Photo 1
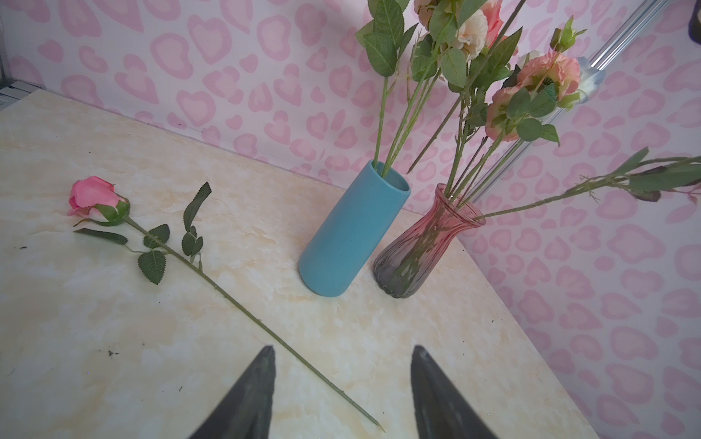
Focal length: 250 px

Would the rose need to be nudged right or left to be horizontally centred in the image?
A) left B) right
B)
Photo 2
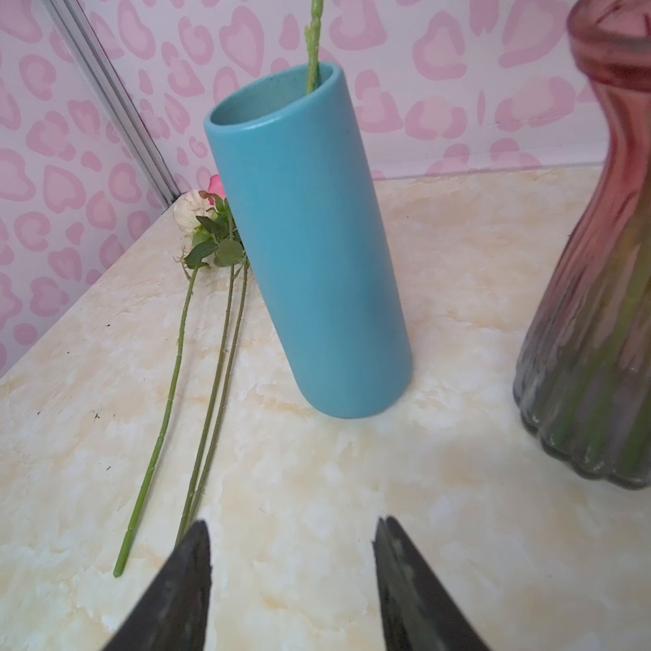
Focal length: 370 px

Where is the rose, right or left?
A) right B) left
B)
